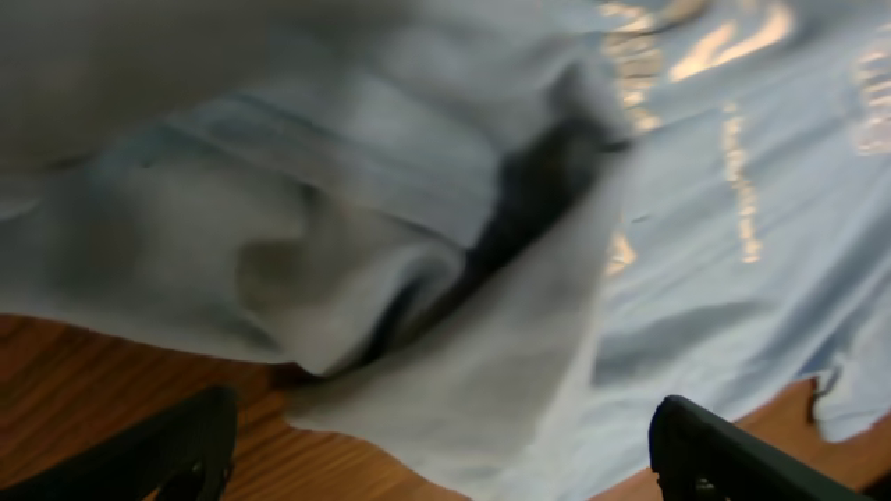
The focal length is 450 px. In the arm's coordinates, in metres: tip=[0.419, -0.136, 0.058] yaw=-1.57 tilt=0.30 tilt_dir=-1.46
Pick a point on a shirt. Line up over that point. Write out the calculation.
Shirt: at (460, 306)
Spot straight below the gripper: (391, 280)
Gap right in the picture ≈ 0.025 m
Gap up in the picture ≈ -0.015 m
Picture right, in the arm's axes = (cos(yaw), sin(yaw)) = (cos(-1.57), sin(-1.57)) = (0.001, -1.000)
Picture up, in the arm's axes = (-sin(yaw), cos(yaw)) = (1.000, 0.001)
Move = gap right × picture right + gap up × picture up = 0.025 × (0.001, -1.000) + (-0.015) × (1.000, 0.001) = (-0.015, -0.025) m
Target = tip + move = (0.419, -0.136) + (-0.015, -0.025) = (0.404, -0.161) m
Length of the move = √((-0.015)² + (-0.025)²) = 0.029 m
Already lined up (within 0.02 m)? 0.029 ≥ 0.02, so no
